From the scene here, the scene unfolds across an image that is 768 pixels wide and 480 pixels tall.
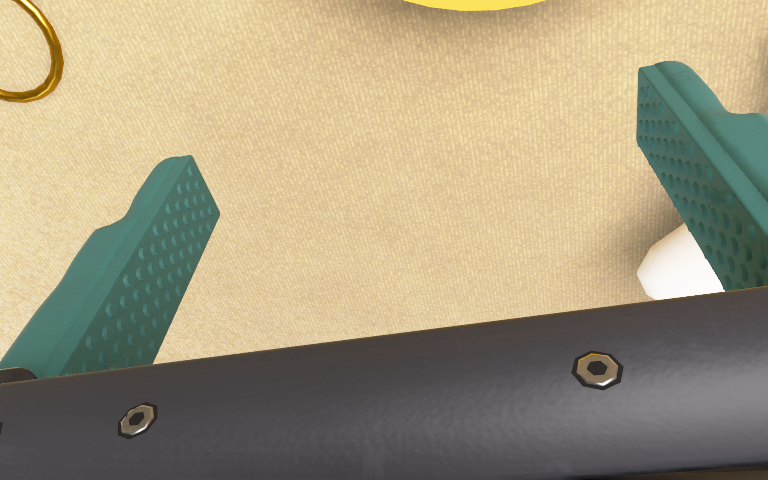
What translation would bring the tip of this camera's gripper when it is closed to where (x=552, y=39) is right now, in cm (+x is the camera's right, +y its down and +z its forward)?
(8.9, -9.0, 18.4)

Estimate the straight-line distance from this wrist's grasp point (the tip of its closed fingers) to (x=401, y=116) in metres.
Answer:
0.224

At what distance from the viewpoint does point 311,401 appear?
63 mm

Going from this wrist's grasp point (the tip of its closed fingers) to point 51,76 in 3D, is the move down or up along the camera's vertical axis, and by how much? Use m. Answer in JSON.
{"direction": "up", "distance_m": 0.076}

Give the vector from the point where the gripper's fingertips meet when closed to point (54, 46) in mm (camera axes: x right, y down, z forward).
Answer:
(-200, -90, 197)

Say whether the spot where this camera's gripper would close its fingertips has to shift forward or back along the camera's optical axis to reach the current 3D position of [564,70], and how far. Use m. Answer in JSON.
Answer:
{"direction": "forward", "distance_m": 0.195}

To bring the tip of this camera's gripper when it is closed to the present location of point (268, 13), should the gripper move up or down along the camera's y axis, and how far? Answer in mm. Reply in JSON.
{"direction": "up", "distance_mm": 104}

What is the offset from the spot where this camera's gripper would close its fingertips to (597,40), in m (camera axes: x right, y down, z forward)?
(0.115, -0.089, 0.183)

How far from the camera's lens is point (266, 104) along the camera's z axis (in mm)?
367

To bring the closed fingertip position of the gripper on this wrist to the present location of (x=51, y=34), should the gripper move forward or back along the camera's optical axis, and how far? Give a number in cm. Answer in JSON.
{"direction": "forward", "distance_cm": 19.3}

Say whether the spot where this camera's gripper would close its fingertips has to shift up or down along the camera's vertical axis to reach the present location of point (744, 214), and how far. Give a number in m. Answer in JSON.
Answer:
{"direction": "down", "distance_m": 0.020}

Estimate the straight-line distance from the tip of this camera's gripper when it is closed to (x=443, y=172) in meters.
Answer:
0.244

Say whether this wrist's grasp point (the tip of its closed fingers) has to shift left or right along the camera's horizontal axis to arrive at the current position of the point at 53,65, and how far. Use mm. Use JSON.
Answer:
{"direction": "left", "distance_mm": 205}

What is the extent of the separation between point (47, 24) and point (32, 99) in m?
0.053

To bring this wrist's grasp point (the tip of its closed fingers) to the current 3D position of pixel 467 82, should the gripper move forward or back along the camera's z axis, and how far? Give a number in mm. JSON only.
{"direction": "forward", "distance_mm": 202}

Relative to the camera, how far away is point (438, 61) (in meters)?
0.346

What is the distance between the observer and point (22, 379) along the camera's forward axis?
94 millimetres

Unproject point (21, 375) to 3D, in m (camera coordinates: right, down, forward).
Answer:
(-0.058, 0.022, 0.094)
